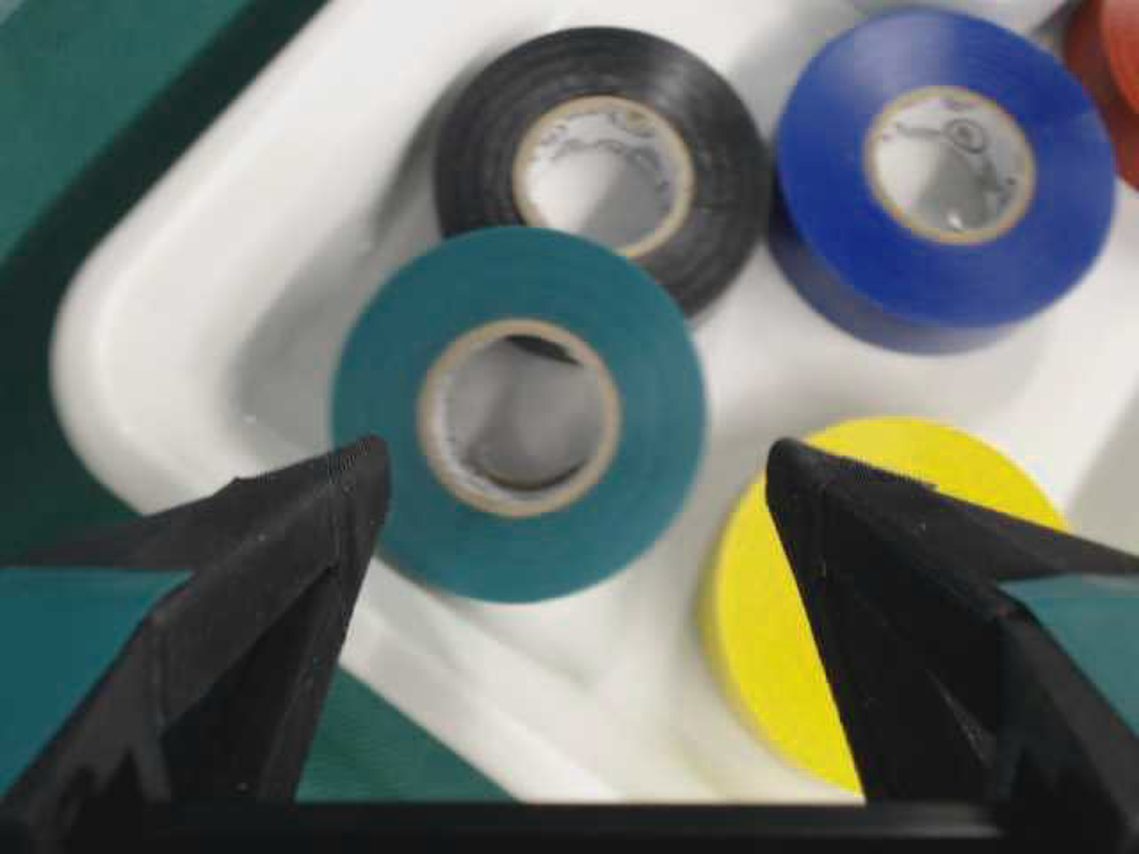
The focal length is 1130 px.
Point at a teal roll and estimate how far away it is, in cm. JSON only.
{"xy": [476, 538], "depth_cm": 20.9}
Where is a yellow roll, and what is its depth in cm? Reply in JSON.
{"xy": [757, 627], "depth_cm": 21.7}
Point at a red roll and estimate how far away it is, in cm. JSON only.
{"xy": [1100, 45], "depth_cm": 25.8}
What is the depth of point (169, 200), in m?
0.20
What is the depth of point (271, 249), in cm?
22.8
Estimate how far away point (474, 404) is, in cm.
24.0
